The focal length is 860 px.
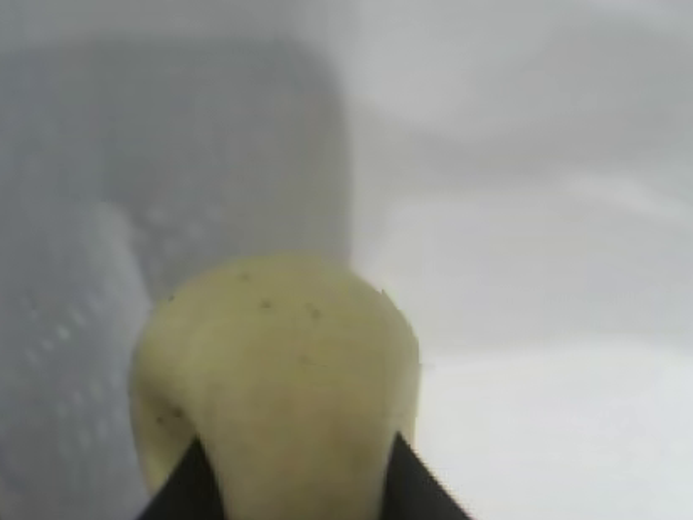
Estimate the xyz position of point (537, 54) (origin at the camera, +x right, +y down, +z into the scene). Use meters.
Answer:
(0.033, -0.035, 0.152)

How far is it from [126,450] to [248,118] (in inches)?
3.32

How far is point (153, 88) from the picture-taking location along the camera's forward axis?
168 mm

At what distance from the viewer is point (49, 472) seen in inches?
8.04

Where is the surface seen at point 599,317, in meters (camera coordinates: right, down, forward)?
(0.047, 0.011, 0.165)

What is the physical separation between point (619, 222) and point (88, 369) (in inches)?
4.59

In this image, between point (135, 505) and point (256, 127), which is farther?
point (135, 505)

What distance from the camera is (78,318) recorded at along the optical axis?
18.9 centimetres

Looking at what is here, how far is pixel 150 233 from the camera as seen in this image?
7.01 inches

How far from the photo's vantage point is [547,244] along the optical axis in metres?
0.162

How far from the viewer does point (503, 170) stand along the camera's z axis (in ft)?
0.522

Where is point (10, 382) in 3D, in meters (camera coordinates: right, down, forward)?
(-0.079, 0.029, 0.198)

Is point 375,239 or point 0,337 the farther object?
point 0,337

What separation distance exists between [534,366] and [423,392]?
0.023 meters

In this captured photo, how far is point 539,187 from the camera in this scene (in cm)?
15.9

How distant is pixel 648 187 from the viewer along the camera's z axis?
0.155 meters

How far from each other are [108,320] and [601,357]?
10.2cm

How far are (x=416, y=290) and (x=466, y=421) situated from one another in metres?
0.030

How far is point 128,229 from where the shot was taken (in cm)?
17.9

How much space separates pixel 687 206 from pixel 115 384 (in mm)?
123

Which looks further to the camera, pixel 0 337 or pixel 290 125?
pixel 0 337
